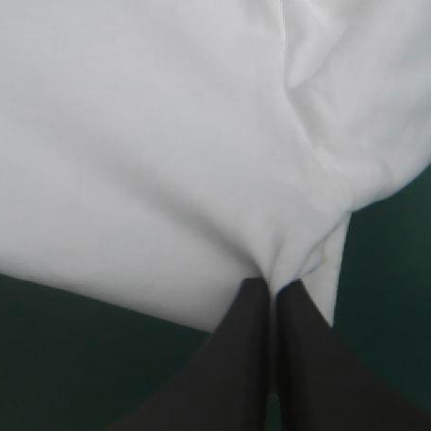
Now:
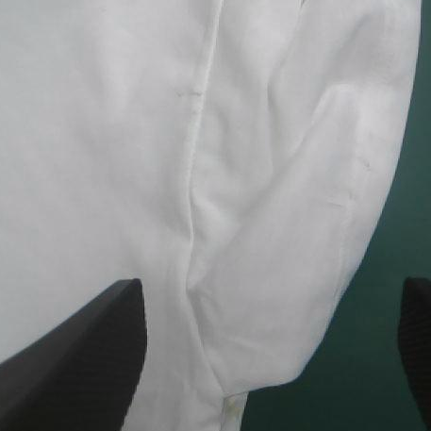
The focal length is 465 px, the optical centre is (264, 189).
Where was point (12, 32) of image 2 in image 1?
out of view
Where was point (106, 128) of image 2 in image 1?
out of view
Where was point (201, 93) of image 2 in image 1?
out of view
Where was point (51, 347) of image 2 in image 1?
on the gripper
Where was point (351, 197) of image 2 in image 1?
out of view
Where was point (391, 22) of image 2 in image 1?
out of view
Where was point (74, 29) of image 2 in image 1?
out of view
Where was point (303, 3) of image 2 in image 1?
out of view
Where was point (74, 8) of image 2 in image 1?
out of view
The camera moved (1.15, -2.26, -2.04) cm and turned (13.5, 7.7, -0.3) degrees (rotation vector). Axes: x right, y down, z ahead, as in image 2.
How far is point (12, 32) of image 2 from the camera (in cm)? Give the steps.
Match in image 1: out of view, so can't triangulate
Estimated depth ≈ 21.7 cm
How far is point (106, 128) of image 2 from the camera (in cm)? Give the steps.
Match in image 1: out of view, so can't triangulate
Estimated depth ≈ 21.7 cm
